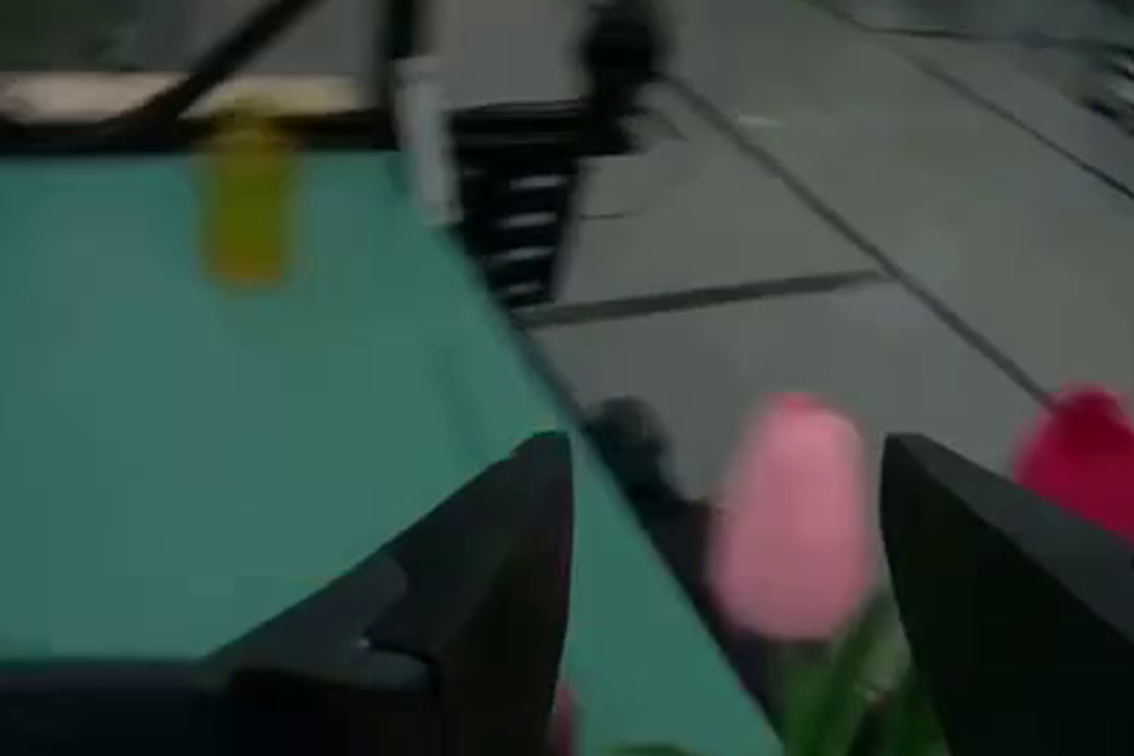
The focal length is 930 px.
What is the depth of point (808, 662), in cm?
18.0
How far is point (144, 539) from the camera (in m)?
0.488
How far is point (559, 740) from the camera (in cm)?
43.5
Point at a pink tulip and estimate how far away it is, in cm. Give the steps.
Position in the image: (791, 542)
Endpoints: (791, 396), (791, 640)
Span in pixels = 640 - 396 = 244 px
Actual span ≈ 4.4 cm
Distance from the camera = focal length * actual span / span in pixels = 930 * 4.4 / 244 = 16.8 cm
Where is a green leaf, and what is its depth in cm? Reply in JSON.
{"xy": [823, 731], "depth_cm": 18.4}
